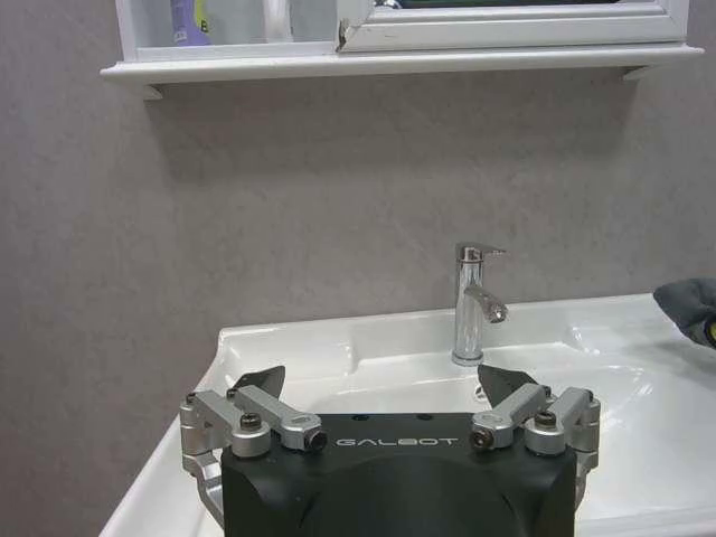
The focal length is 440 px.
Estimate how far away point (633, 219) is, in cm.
75.7
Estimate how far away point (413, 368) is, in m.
0.693
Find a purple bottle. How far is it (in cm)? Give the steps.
Location: (190, 19)
Edges: (173, 23), (207, 21)
Size in pixels = √((207 − 173)² + (23 − 21)²) = 34 px
Actual size ≈ 4.2 cm
Depth = focal length × actual size ÷ size in pixels = 440 × 4.2 ÷ 34 = 54.4 cm
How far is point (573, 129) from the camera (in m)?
0.718
